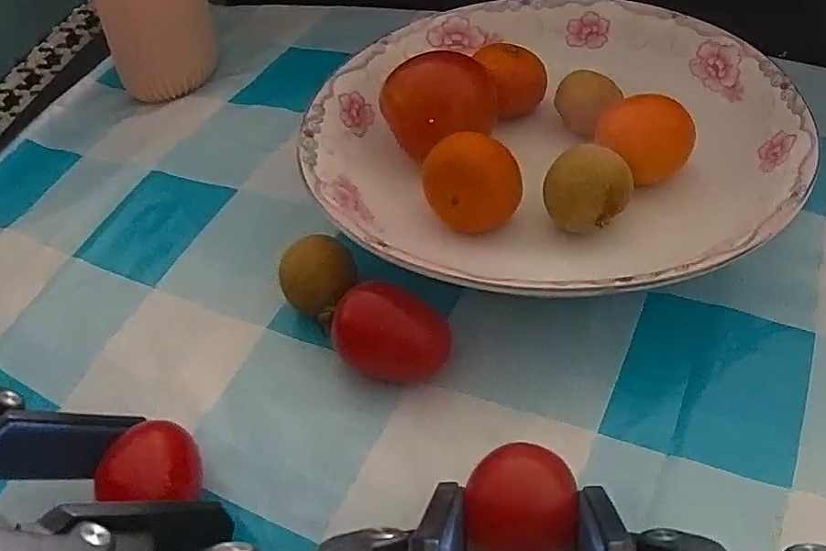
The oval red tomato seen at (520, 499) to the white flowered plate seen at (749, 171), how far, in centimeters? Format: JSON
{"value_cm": 15.7}
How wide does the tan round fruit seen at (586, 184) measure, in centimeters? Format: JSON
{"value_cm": 3.0}
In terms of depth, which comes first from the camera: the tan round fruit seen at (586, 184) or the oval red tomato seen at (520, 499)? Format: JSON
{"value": "oval red tomato"}
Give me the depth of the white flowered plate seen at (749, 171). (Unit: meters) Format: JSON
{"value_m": 0.231}
